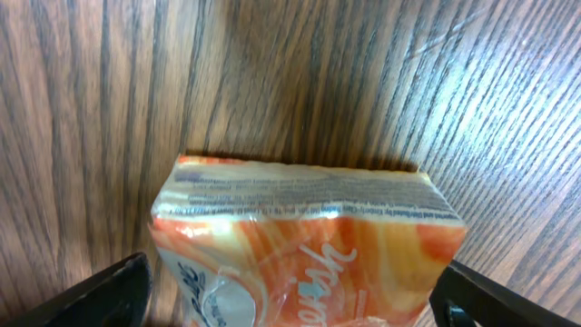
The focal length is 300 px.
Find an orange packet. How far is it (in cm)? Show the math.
Pixel: (309, 245)
Endpoints: (153, 236), (454, 255)
Apparent span = √((454 - 153)² + (255 - 236)²) = 302 px
Actual span ≈ 7.0 cm
Distance = focal length × actual span / apparent span = 300 × 7.0 / 302 = 7.0 cm
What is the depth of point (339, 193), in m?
0.07
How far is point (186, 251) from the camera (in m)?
0.07
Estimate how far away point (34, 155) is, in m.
0.09
